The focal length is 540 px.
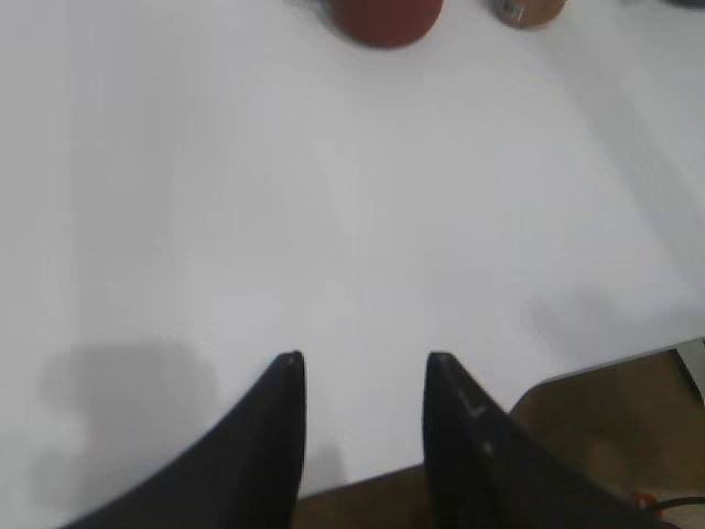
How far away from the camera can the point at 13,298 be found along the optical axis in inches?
12.50

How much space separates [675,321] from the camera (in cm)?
32.4

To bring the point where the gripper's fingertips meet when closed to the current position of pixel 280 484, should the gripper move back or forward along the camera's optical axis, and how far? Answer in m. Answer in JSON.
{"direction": "back", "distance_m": 0.030}

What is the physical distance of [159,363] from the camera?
0.989 feet

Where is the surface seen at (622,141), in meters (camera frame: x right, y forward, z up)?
(0.193, 0.390, 0.074)

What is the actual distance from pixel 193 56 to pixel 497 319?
0.297m

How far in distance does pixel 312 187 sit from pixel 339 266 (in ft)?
0.202

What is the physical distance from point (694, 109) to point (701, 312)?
17.0 cm

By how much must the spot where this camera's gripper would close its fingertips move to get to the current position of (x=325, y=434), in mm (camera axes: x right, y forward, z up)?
(-17, 166, -64)

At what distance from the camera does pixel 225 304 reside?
319 millimetres

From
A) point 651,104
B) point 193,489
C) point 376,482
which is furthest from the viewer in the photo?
point 651,104

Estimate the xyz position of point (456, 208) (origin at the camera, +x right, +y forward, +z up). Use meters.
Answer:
(0.069, 0.358, 0.024)

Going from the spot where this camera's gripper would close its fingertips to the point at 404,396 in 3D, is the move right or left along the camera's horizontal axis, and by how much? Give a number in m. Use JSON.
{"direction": "right", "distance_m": 0.026}

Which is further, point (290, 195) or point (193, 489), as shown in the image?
point (290, 195)

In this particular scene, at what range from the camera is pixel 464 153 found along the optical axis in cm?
38.1

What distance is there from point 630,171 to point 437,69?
0.158 m

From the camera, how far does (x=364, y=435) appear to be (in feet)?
0.938

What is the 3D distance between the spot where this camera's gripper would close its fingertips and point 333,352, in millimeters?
190

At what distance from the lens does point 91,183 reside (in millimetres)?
359

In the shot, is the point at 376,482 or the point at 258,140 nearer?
the point at 376,482

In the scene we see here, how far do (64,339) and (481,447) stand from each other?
0.290 meters

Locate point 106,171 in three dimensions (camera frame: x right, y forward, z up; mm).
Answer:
(-164, 364, 49)

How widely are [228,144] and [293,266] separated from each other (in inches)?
4.19

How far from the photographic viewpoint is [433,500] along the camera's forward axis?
0.108 meters

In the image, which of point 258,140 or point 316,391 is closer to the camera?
point 316,391

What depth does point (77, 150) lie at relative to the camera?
37.1 cm

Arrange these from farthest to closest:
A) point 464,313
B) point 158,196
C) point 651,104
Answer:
point 651,104 → point 158,196 → point 464,313
